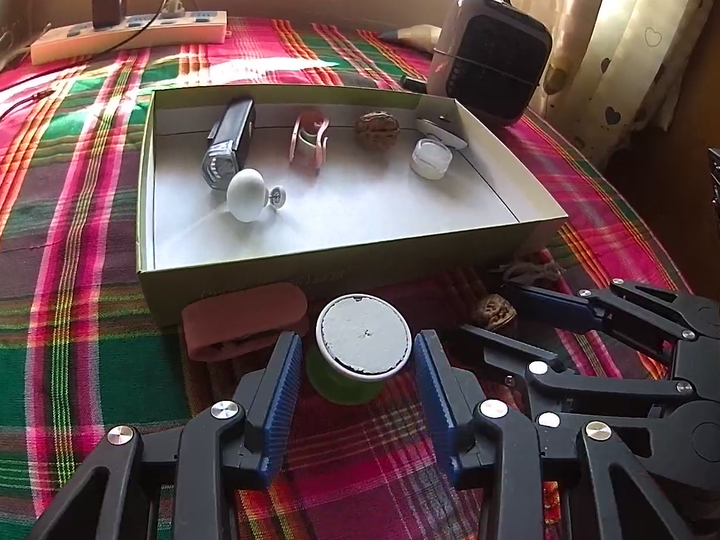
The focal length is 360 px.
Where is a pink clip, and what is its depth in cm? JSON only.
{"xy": [309, 131], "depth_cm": 22.4}
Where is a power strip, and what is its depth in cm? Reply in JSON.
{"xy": [205, 24], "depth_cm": 32.3}
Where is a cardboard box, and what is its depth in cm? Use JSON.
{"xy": [364, 223], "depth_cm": 20.1}
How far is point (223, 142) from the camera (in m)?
0.17
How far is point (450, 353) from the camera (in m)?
0.16
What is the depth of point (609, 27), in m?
0.57
